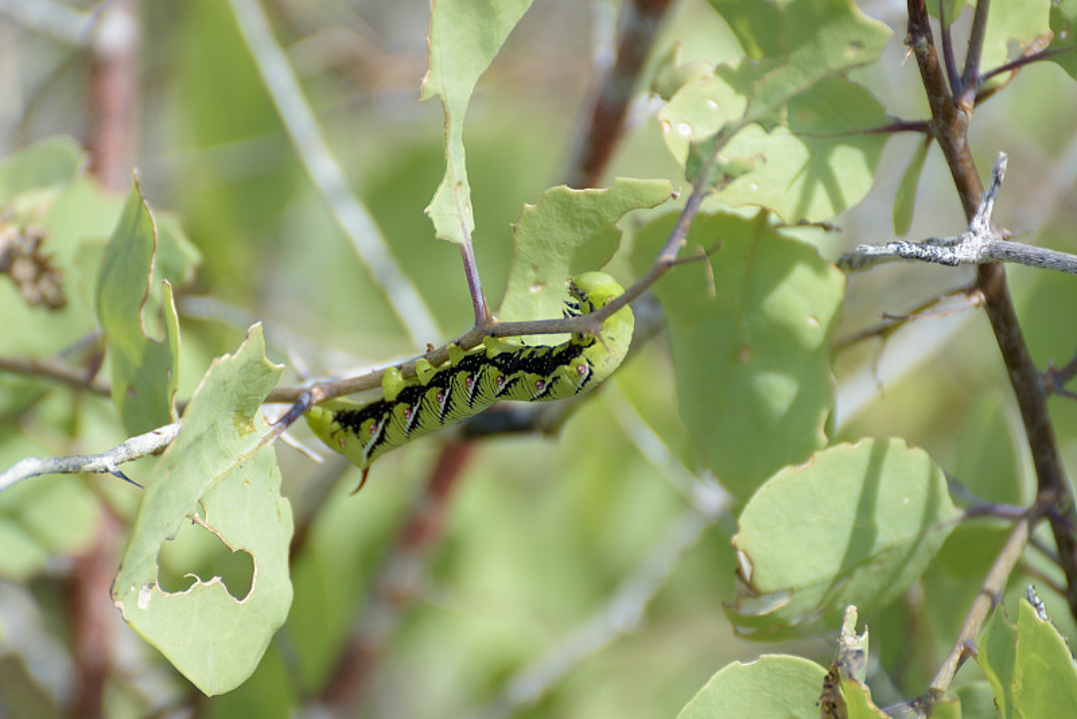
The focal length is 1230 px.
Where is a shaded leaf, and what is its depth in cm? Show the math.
Location: (226, 510)
Opposite edges: (197, 686), (256, 325)
Apparent size = sqrt((256 - 197)^2 + (686 - 325)^2) = 366 px
Actual size: about 6.6 cm
Distance from the camera = focal length * actual size / apparent size = 1230 * 6.6 / 366 = 22.2 cm
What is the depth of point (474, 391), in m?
0.264
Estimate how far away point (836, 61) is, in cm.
24.8
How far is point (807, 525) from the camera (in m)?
0.256
